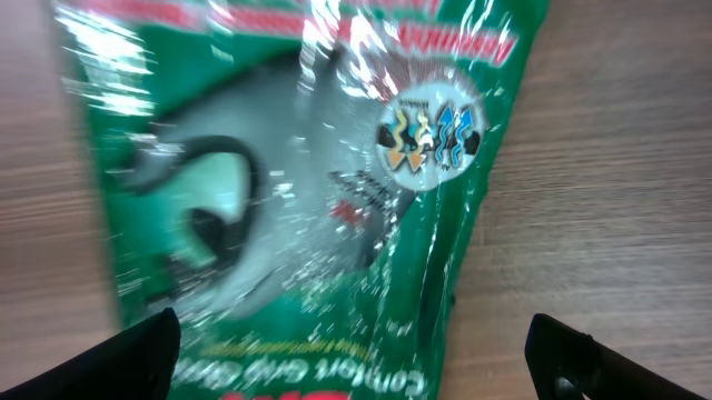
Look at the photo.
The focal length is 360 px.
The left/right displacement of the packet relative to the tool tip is 1.9cm to the left.
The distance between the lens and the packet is 11.6cm.
